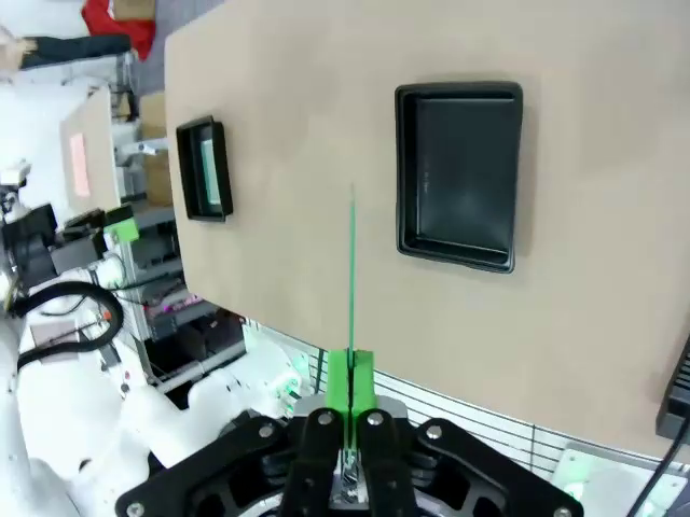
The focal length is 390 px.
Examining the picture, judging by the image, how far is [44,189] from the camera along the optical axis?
2364 millimetres

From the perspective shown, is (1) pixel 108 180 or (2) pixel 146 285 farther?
(2) pixel 146 285

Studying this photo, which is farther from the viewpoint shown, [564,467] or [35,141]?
[35,141]

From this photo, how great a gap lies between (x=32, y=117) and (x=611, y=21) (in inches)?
136.45

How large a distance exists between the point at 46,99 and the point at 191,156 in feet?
9.30

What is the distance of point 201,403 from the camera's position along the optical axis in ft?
2.43

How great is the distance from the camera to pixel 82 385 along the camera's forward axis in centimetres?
255.0

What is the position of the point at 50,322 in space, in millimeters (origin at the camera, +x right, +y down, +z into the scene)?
(-1961, 357, 2006)

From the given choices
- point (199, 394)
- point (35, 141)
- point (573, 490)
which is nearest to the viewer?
point (573, 490)

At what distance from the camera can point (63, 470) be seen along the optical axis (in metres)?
2.35

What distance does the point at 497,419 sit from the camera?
23.90 inches

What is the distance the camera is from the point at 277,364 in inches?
35.57

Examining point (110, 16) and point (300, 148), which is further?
point (110, 16)

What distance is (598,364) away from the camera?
353 mm

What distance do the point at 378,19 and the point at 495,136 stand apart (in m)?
0.20

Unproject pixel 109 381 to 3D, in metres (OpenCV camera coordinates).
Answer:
(-2.013, 0.964, 2.757)

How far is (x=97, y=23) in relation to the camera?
195.4 cm

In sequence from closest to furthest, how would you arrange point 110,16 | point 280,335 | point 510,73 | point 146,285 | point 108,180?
point 510,73 → point 280,335 → point 108,180 → point 146,285 → point 110,16

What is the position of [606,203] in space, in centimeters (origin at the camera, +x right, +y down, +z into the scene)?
(25.5, -6.4, 31.2)

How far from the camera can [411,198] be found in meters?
0.43

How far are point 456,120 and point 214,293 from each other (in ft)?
2.02

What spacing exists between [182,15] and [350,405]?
8.957ft

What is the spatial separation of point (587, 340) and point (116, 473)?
80.9 cm
